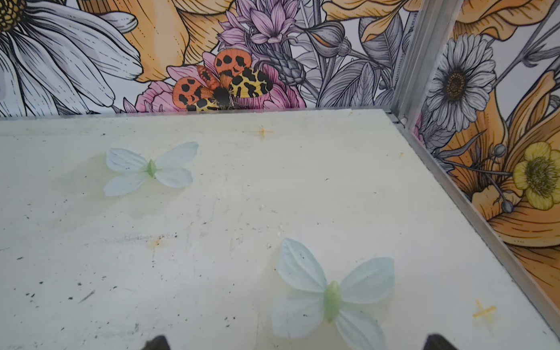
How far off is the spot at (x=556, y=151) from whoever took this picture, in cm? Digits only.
24.9
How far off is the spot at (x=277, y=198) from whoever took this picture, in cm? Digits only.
28.4
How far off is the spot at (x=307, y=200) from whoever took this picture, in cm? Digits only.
28.3
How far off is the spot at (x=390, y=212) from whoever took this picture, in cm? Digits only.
27.1
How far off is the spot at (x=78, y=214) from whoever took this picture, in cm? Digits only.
26.9
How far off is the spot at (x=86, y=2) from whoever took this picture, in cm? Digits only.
35.8
